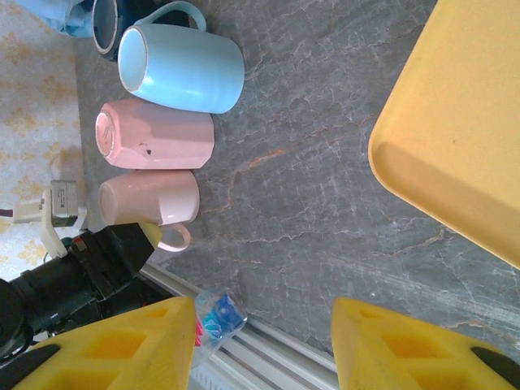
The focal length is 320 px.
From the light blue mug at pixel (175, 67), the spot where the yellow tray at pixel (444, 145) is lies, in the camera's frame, 7.9 inches right, 3.2 inches down and 2.8 inches back.
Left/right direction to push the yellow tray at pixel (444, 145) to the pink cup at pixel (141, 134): left.
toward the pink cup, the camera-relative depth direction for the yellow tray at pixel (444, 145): farther
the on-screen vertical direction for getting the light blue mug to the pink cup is down
